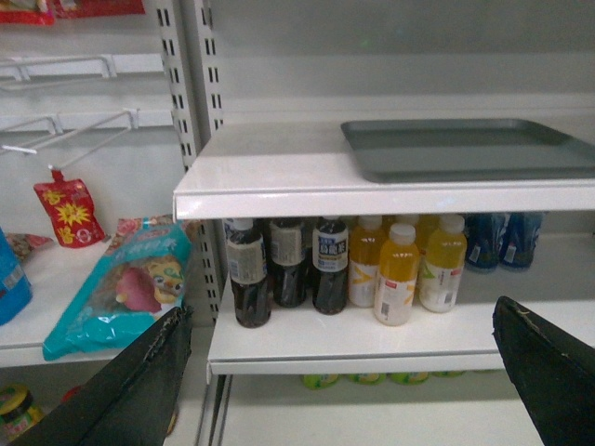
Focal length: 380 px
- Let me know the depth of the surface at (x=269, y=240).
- 0.661 m
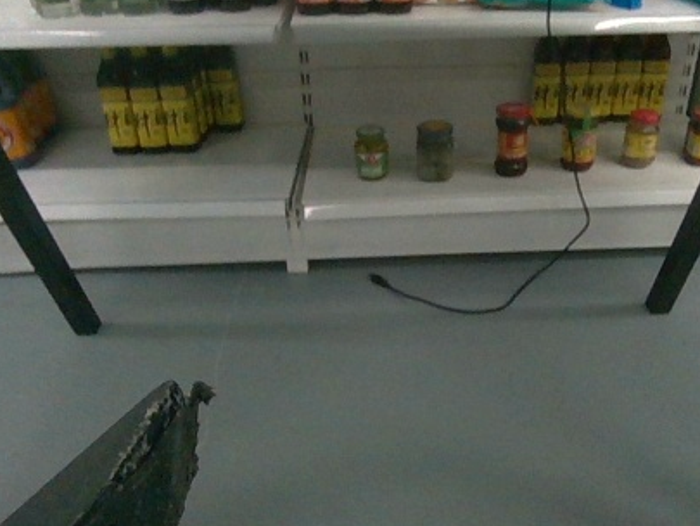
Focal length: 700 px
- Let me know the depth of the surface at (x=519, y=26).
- 1.141 m
